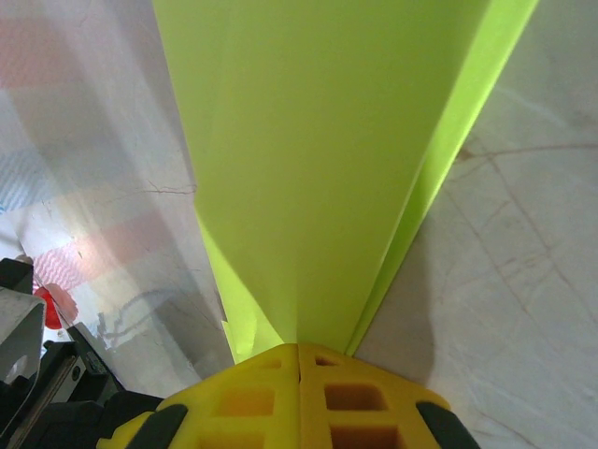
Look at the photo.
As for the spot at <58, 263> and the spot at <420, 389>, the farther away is the spot at <58, 263>.
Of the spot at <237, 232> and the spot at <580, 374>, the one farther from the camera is the spot at <237, 232>.
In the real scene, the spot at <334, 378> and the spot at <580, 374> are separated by 4.0 cm, point to point.
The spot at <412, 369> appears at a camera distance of 6.9 cm.
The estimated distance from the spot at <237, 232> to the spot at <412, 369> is 4.9 cm.
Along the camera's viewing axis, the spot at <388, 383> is 6.9 cm out.
